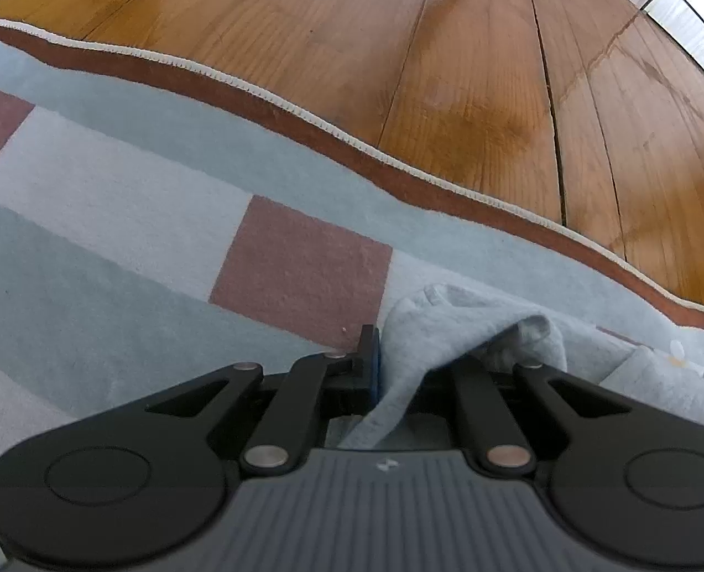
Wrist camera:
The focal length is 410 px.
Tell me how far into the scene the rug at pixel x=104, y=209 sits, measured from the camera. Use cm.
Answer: 14.0 cm.
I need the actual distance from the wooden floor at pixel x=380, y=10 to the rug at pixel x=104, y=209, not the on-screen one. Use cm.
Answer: 24.1 cm.
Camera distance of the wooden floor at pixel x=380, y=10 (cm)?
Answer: 25.7 cm.
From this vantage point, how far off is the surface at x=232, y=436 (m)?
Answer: 0.076 m.
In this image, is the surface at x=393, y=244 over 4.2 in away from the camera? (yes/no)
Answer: Yes.
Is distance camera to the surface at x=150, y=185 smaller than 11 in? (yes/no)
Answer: Yes.
